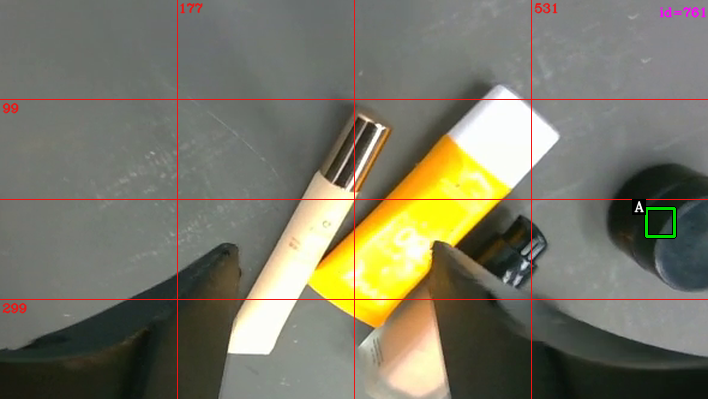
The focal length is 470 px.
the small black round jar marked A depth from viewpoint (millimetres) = 184
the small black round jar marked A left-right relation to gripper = right
